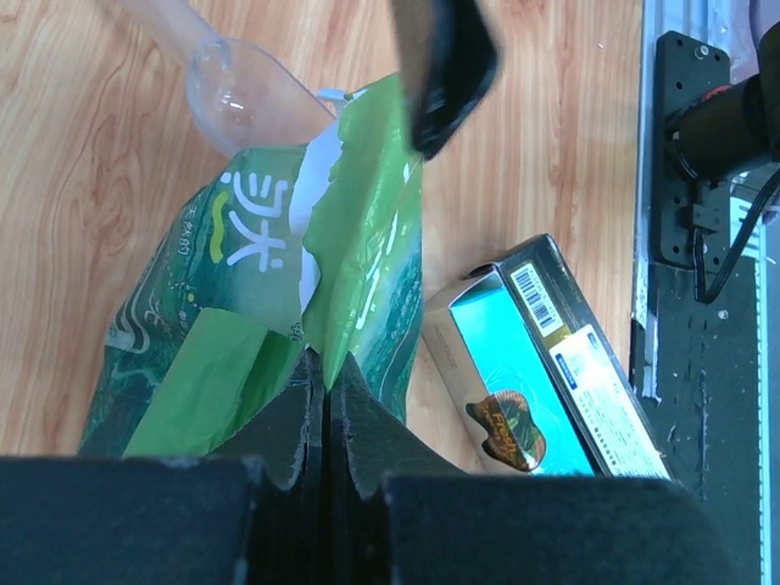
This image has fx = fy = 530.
- Would the gripper have to move left or right to meet the green bag @ column 233, row 305? Reply in plain English.
- To bring the tool in line with the green bag @ column 233, row 305, nudge it left.
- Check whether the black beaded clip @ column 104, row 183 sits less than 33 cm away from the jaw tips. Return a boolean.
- I can't find the black beaded clip in this picture.
- Do you see a translucent scoop anywhere? Return a boolean.
- True
